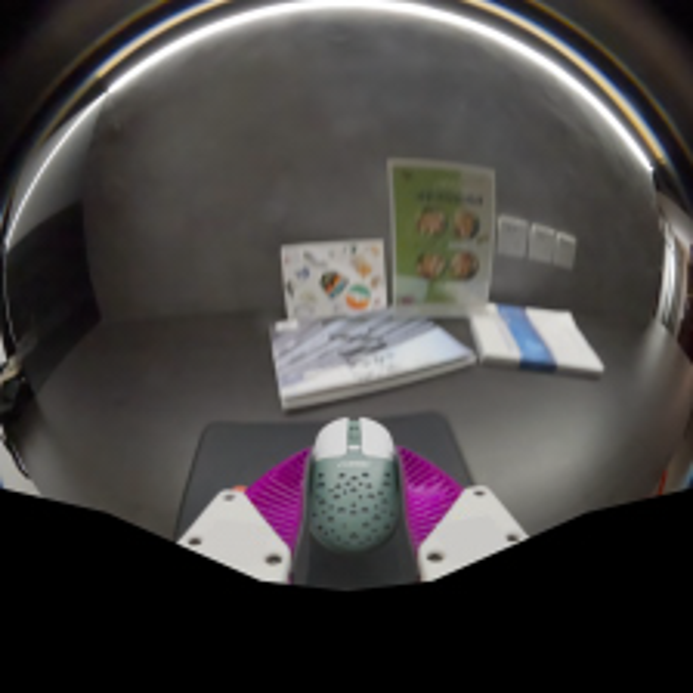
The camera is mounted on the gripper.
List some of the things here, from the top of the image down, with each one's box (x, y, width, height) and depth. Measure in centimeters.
green menu sign: [390, 161, 105, 155], 43.9 cm
white wall socket: [498, 217, 31, 40], 50.7 cm
white wall socket: [529, 223, 28, 40], 51.1 cm
white patterned card: [282, 238, 105, 84], 53.7 cm
white and blue booklet: [470, 303, 133, 74], 43.8 cm
white and blue booklet: [272, 312, 204, 96], 40.2 cm
black mouse pad: [176, 411, 297, 180], 26.3 cm

